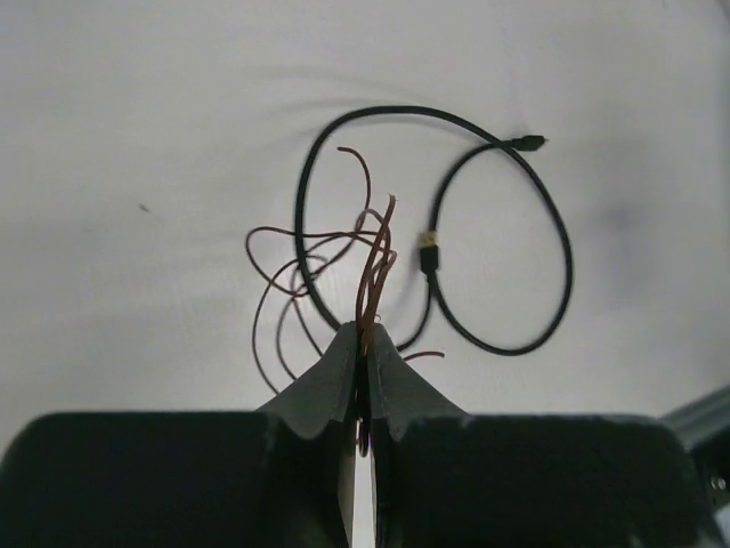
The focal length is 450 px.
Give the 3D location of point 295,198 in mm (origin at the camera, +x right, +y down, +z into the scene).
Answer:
(-39, -60, 301)

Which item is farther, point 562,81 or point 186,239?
point 562,81

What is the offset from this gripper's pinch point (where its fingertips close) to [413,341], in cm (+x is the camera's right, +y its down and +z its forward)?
(4.7, 2.5, 18.4)

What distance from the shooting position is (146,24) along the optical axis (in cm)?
26.9

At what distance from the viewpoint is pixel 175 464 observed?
31 millimetres

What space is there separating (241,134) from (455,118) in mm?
166

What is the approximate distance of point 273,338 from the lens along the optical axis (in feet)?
0.975

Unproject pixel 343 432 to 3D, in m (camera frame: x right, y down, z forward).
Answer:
(-0.001, 0.020, 0.062)

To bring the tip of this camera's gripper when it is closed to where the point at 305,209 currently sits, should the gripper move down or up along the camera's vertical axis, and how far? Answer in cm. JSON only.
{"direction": "up", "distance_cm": 6.9}

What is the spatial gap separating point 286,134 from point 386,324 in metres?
0.151

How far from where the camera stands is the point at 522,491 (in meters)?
0.029

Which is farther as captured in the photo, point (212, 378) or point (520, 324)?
point (520, 324)

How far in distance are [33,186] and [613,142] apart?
18.08 inches

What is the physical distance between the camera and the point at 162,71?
27.2 centimetres

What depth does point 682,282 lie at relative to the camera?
0.443 m

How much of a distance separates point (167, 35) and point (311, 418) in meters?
0.288

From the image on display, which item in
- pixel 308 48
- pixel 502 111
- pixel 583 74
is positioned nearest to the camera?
pixel 308 48

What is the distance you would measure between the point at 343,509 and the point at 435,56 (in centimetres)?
35.4

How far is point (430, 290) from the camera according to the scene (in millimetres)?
338

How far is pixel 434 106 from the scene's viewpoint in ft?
1.108

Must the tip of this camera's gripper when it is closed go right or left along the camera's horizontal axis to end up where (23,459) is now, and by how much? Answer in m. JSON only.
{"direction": "left", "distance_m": 0.021}

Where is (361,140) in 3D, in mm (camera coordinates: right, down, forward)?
(6, -104, 317)

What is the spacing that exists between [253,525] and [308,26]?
1.109ft

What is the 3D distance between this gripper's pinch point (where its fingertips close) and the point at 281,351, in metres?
0.159

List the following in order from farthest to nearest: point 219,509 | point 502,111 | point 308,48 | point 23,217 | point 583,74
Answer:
point 583,74, point 502,111, point 308,48, point 23,217, point 219,509

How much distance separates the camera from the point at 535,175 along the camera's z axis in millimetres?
371

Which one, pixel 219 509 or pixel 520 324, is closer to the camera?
pixel 219 509
